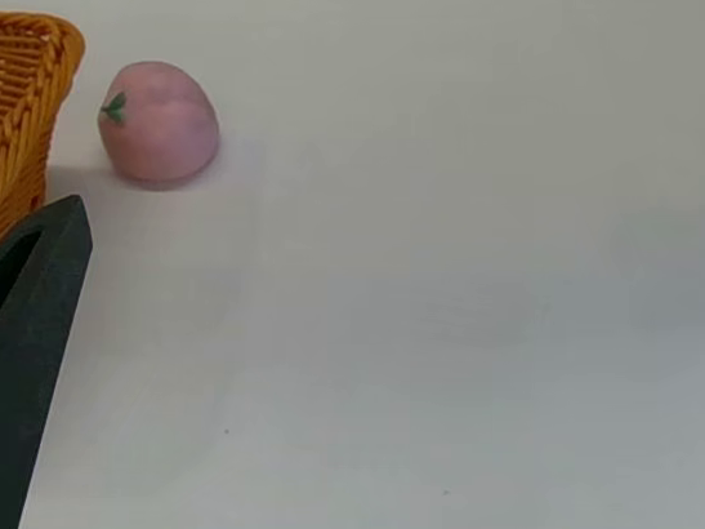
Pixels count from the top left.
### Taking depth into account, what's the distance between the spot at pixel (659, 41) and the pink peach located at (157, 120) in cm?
Around 33.4 cm

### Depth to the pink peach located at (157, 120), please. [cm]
Around 40.1 cm

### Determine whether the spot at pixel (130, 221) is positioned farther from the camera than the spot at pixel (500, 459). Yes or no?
Yes

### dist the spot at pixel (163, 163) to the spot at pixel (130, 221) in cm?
Around 3.3 cm

